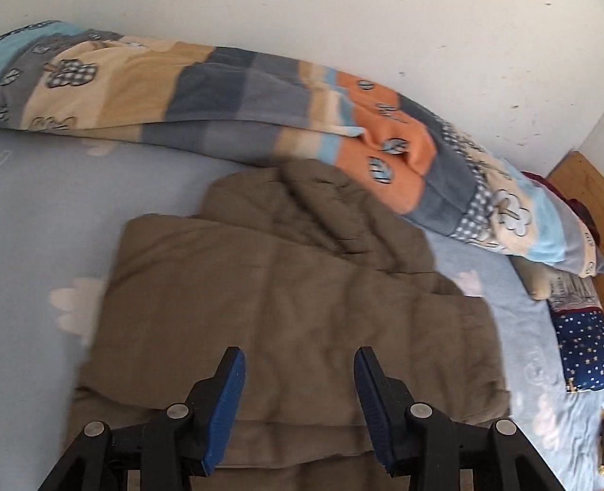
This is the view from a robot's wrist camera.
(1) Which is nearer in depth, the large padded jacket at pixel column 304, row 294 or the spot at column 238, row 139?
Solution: the large padded jacket at pixel column 304, row 294
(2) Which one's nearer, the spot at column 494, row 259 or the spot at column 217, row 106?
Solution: the spot at column 217, row 106
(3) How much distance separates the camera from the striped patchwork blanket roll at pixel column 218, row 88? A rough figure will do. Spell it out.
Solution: forty centimetres
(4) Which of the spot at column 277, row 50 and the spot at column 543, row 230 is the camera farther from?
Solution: the spot at column 277, row 50
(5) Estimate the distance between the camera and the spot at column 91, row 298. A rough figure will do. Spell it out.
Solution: twenty-four centimetres
